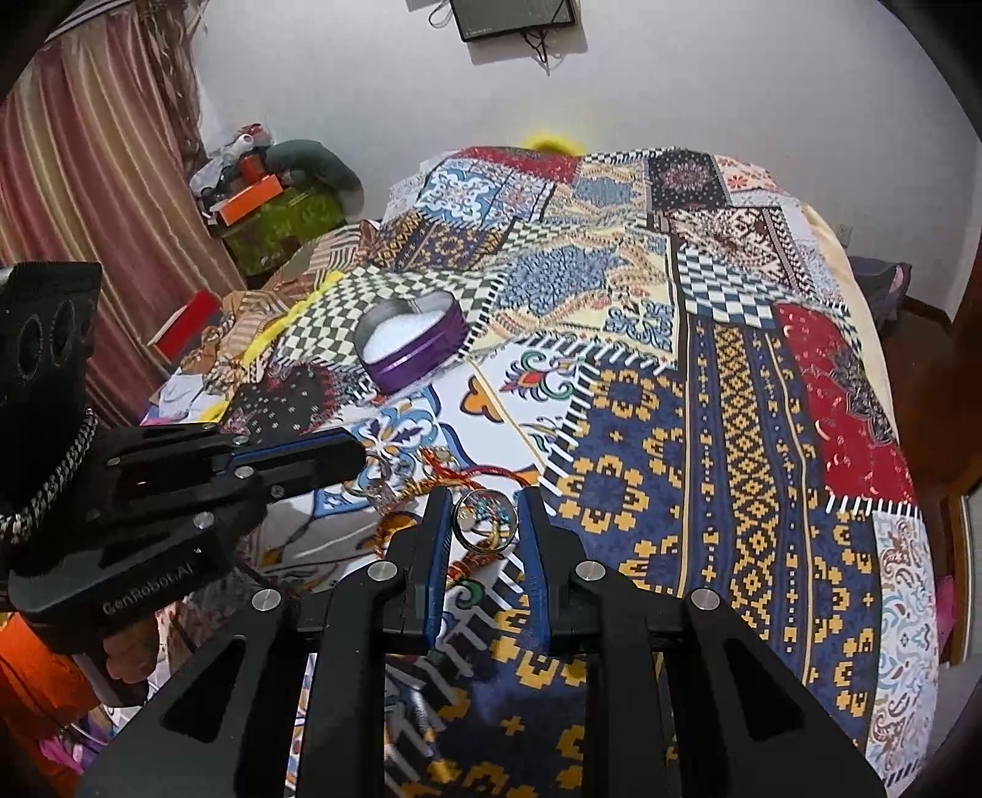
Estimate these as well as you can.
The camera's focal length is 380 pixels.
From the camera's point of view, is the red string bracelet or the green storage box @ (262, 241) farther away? green storage box
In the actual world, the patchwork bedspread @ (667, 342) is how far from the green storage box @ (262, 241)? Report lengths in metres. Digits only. 1.682
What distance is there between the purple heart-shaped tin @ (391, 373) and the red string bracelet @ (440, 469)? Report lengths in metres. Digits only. 0.127
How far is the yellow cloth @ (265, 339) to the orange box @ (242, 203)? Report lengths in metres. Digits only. 1.145
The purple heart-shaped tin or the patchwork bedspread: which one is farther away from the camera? purple heart-shaped tin
